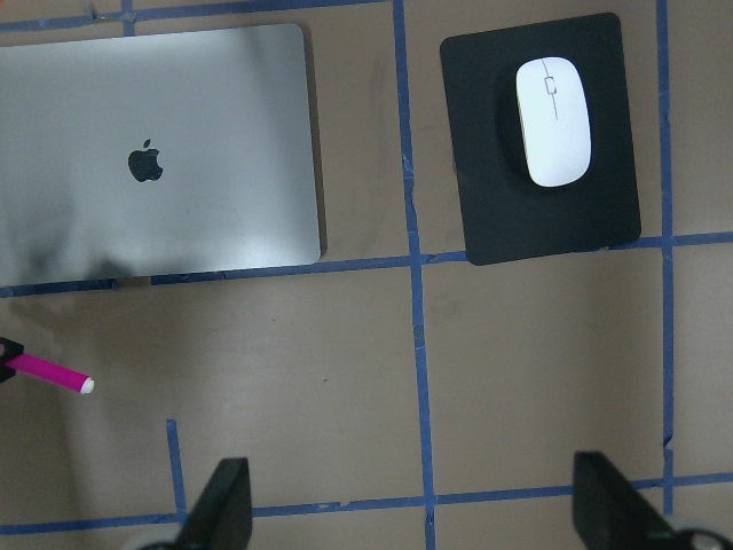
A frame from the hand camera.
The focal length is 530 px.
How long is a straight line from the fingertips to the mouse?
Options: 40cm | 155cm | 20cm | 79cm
40cm
